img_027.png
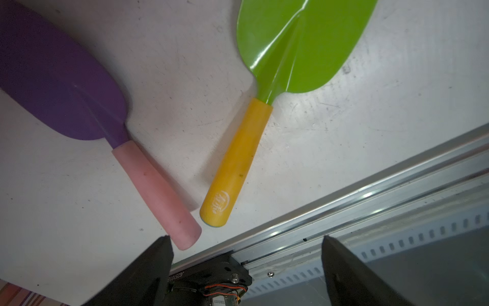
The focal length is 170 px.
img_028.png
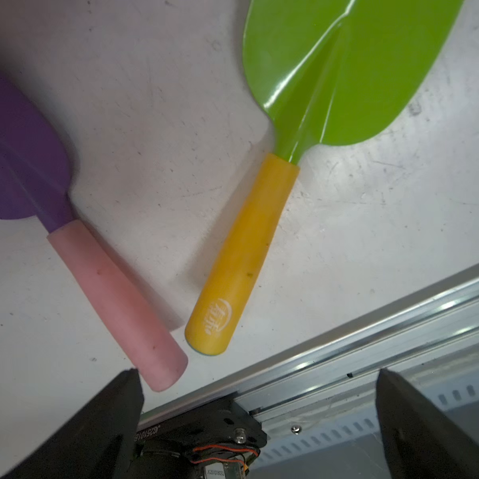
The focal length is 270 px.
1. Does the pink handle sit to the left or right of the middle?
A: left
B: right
A
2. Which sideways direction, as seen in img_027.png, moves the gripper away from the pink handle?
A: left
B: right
B
